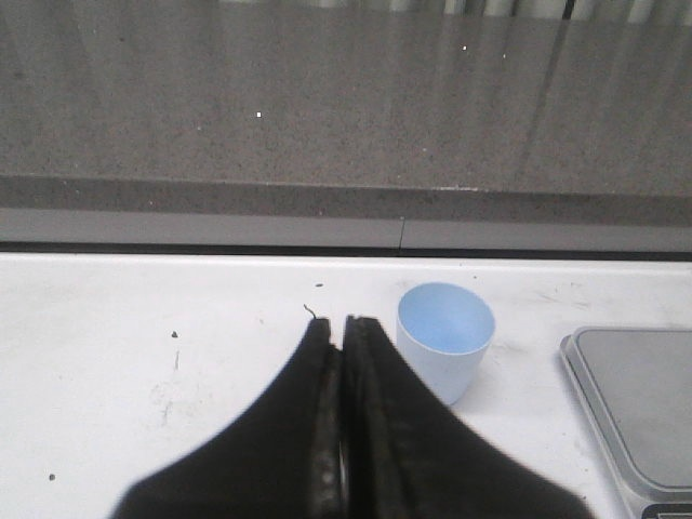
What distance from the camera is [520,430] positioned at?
42.6cm

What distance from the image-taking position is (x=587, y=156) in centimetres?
59.7

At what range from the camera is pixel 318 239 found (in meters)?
0.577

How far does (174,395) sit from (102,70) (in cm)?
48.5

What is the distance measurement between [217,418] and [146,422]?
0.177 ft

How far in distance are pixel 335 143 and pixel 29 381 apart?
1.199 ft

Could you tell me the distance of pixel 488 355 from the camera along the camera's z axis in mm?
486

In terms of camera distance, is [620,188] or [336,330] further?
[620,188]

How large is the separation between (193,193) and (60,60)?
1.237ft

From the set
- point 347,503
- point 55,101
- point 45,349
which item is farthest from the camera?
point 55,101

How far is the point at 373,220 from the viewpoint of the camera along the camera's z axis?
559mm

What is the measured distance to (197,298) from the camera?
1.711 feet

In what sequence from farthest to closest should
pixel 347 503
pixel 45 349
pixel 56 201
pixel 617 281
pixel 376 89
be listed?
pixel 376 89 → pixel 617 281 → pixel 56 201 → pixel 45 349 → pixel 347 503

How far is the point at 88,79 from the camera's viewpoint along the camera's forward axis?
689 millimetres

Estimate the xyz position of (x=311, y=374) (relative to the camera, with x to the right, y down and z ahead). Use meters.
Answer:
(-0.006, 0.024, 0.092)

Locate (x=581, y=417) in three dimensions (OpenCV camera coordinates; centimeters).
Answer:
(19.2, 14.9, 43.8)

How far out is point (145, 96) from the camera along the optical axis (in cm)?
65.7

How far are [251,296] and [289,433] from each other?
1.526 ft

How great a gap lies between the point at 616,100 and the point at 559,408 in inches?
18.65

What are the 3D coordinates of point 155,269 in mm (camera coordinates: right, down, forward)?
(-199, 36, 552)

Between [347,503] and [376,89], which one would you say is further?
[376,89]

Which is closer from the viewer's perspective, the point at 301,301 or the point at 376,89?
the point at 301,301

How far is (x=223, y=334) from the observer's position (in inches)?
19.20
